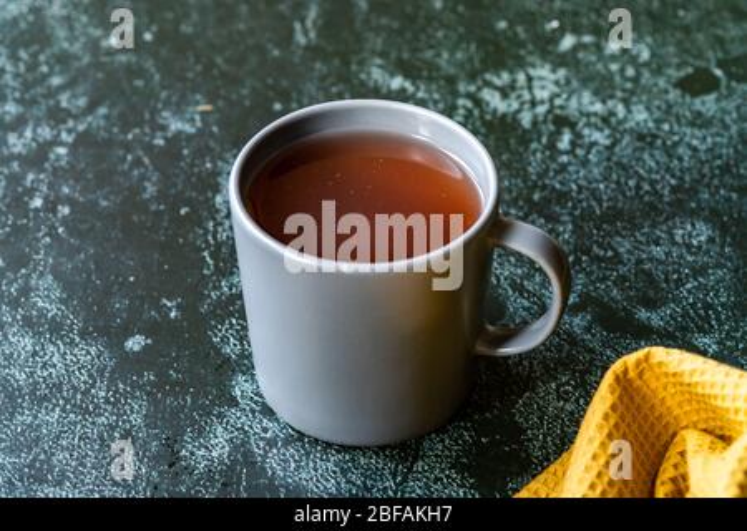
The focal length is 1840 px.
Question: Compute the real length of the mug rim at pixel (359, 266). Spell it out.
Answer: eight centimetres

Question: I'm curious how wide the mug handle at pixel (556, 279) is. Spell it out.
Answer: three centimetres

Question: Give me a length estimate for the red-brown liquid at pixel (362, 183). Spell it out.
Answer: eight centimetres

